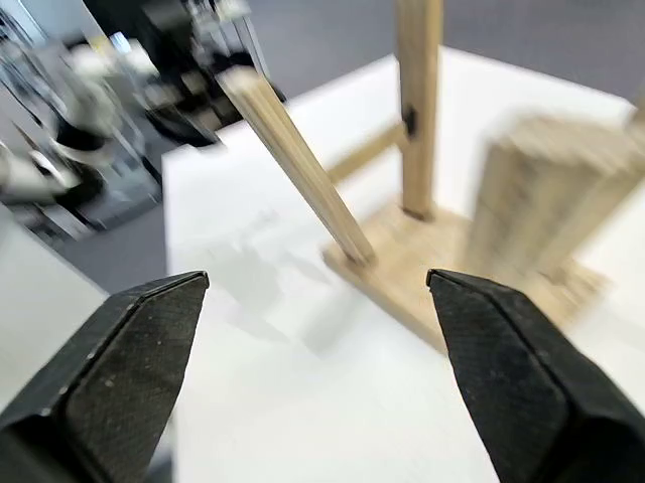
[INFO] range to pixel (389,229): 0.364 m
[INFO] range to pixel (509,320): 0.063 m
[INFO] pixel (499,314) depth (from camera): 0.065 m
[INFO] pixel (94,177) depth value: 0.396 m
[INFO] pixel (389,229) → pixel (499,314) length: 0.306 m
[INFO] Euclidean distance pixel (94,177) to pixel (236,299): 0.244 m
